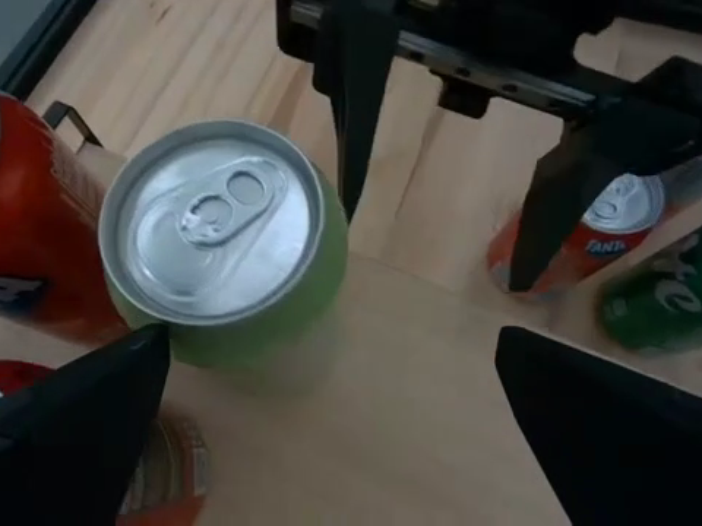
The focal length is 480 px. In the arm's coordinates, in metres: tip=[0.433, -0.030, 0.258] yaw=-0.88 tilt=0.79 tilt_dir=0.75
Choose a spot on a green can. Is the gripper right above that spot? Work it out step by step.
Green can: at (679, 306)
Going straight down, the gripper lands at: (333, 414)
Offset right in the image ≈ 0.203 m
Offset up in the image ≈ 0.064 m
Image right, in the arm's axes = (cos(yaw), sin(yaw)) = (cos(-0.88), sin(-0.88)) = (0.637, -0.771)
Image up, in the arm's axes = (-sin(yaw), cos(yaw)) = (0.771, 0.637)
Move = offset right · image right + offset up · image up = 0.203 · (0.637, -0.771) + 0.064 · (0.771, 0.637) = (0.179, -0.116) m
Goal = tip + move = (0.433, -0.030) + (0.179, -0.116) = (0.612, -0.146) m
Length of the move = √(0.179² + (-0.116)²) = 0.213 m
Lined up (within 0.02 m)? 0.213 ≥ 0.02, so no
